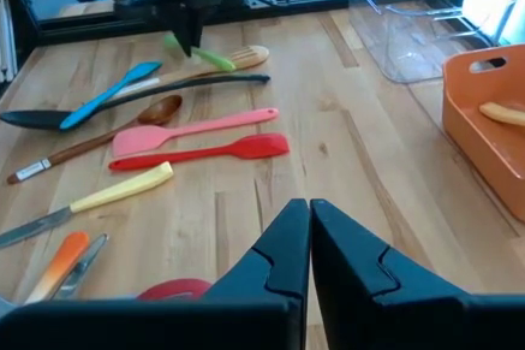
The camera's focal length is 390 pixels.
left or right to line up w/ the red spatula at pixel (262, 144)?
left
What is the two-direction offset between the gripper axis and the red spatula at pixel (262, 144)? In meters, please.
0.030 m to the left, then 0.097 m down
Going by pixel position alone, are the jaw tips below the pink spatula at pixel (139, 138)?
yep
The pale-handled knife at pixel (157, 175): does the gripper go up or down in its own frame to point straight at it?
down
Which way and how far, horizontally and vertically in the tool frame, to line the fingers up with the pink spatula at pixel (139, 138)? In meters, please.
0.181 m to the left, then 0.097 m down
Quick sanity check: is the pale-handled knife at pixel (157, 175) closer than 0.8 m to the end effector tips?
yep
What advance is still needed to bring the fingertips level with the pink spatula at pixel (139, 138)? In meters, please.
0.360 m
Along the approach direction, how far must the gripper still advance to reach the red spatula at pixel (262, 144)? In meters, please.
0.339 m
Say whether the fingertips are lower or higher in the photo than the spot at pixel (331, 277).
higher
